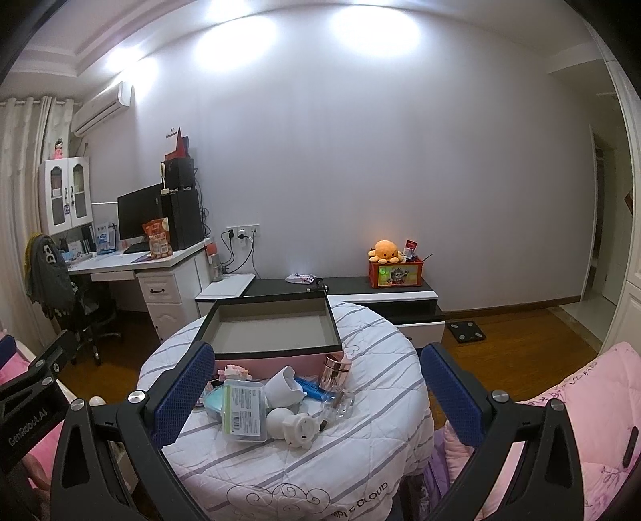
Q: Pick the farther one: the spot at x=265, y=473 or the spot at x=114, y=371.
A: the spot at x=114, y=371
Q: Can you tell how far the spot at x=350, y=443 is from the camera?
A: around 0.269m
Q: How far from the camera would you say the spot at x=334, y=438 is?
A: around 0.281m
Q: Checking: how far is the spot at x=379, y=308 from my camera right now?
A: around 1.371m
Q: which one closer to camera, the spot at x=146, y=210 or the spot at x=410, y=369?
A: the spot at x=410, y=369
